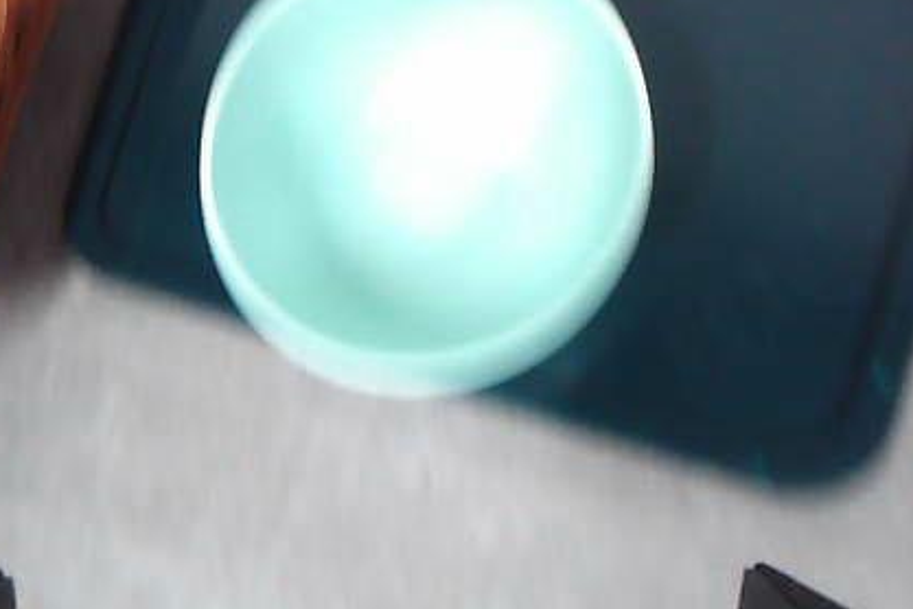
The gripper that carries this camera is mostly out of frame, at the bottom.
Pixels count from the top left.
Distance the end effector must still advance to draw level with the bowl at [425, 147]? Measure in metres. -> Roughly 0.213 metres.
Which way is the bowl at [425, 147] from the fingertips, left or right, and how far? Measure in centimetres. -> Right 1.5 centimetres.
